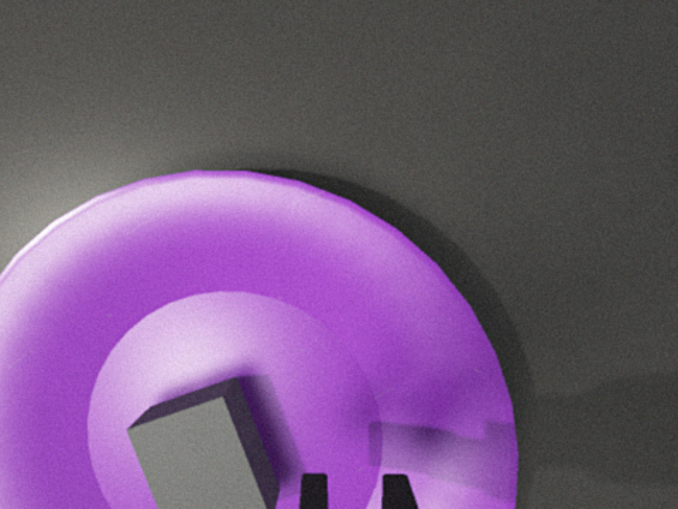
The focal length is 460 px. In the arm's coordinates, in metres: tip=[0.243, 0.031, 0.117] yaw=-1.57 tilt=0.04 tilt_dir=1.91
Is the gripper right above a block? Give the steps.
Block: at (204, 451)
Going straight down, the gripper lands at: (352, 446)
Gap right in the image: about -0.053 m
Gap up in the image: about 0.007 m
Image right, in the arm's axes = (cos(yaw), sin(yaw)) = (cos(-1.57), sin(-1.57)) = (0.001, -1.000)
Image up, in the arm's axes = (-sin(yaw), cos(yaw)) = (1.000, 0.001)
Move = gap right * image right + gap up * image up = -0.053 * (0.001, -1.000) + 0.007 * (1.000, 0.001) = (0.007, 0.053) m
Target = tip + move = (0.243, 0.031) + (0.007, 0.053) = (0.250, 0.084) m
Distance to move = sqrt(0.007^2 + 0.053^2) = 0.053 m
Lined up (within 0.02 m)? 0.053 >= 0.02, so no
